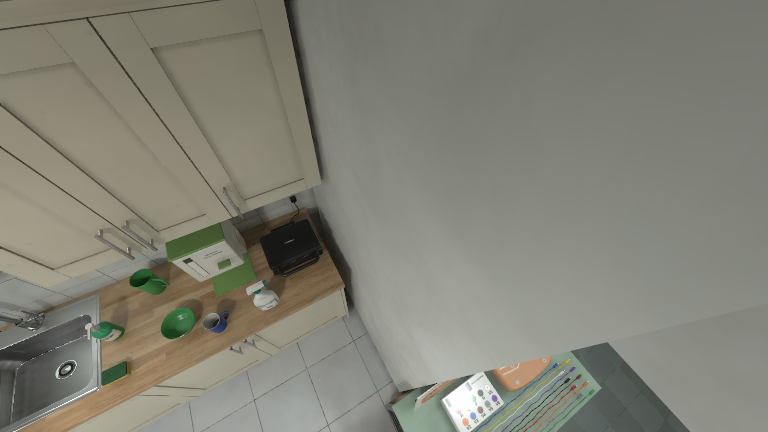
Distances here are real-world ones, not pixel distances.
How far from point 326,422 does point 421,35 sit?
2.37 m

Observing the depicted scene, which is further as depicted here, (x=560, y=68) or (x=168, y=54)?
(x=168, y=54)

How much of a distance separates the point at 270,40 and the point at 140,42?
0.928 feet

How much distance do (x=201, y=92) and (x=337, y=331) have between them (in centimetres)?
200.2

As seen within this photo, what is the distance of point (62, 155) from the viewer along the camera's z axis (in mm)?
697

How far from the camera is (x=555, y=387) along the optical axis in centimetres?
143.5

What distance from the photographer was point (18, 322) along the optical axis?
129.0 centimetres

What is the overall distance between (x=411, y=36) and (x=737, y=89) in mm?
308

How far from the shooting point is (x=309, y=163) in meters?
1.14

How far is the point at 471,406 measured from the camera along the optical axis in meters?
1.32

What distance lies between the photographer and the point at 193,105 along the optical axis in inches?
30.30

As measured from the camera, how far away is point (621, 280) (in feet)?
0.79

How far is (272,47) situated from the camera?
0.76m

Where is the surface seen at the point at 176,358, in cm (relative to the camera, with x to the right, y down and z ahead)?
(-99.9, 68.6, 132.3)

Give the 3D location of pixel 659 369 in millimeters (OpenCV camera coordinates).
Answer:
(244, 136, 243)

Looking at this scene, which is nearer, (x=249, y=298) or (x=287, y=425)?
(x=249, y=298)

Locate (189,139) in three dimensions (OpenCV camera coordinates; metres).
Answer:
(-0.584, -0.230, 0.825)

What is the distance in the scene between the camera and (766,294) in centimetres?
16.7

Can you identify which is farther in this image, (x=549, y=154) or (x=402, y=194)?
(x=402, y=194)

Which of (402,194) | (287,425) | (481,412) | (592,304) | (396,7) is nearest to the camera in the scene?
(592,304)

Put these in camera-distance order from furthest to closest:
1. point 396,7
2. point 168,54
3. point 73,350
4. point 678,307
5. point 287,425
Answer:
point 287,425, point 73,350, point 168,54, point 396,7, point 678,307

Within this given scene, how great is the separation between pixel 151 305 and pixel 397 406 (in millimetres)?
1379

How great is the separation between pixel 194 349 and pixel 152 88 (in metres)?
1.23
